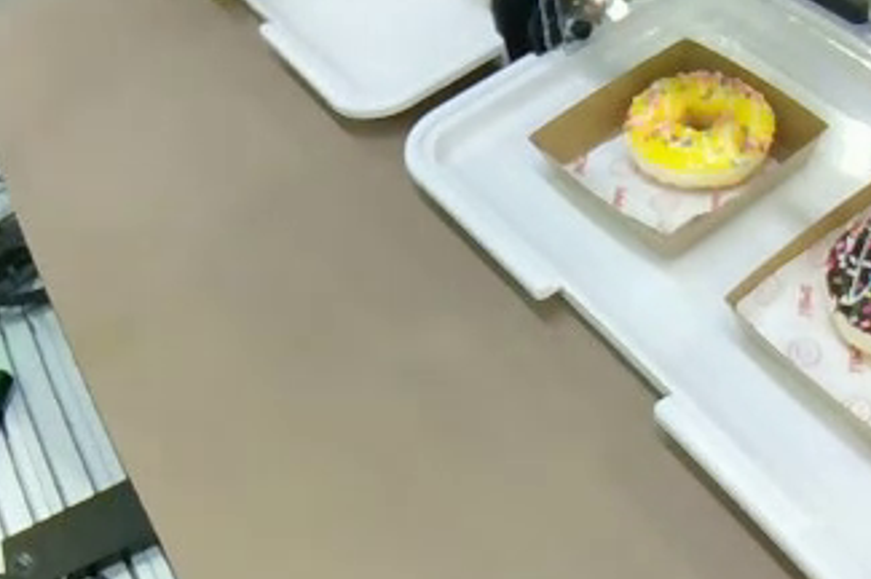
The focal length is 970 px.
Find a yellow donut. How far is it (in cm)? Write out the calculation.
Pixel: (703, 127)
Opposite edges: (625, 128), (773, 128)
Size in pixels = 773 - 625 = 148 px
Real size ≈ 9.3 cm
Distance = focal length × real size / size in pixels = 970 × 9.3 / 148 = 61.0 cm
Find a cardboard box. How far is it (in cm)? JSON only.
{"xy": [582, 140], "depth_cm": 62.0}
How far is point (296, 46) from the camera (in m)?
0.73
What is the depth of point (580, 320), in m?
0.56
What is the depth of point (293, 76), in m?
0.75
